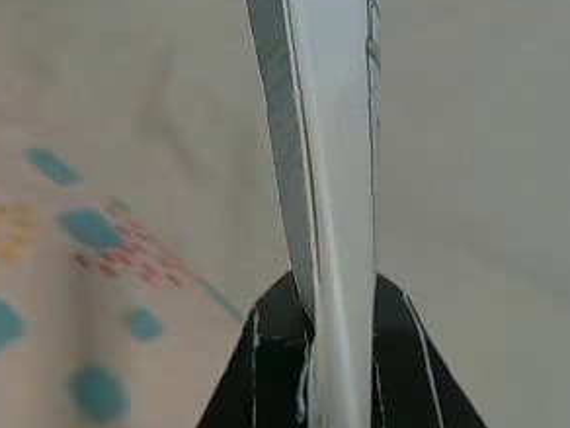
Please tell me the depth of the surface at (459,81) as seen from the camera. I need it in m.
0.508
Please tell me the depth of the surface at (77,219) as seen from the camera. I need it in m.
0.338
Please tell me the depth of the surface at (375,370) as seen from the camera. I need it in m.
0.080
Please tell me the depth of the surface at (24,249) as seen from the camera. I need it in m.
0.312
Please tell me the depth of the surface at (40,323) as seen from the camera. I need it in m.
0.293
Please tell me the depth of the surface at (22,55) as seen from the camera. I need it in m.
0.517
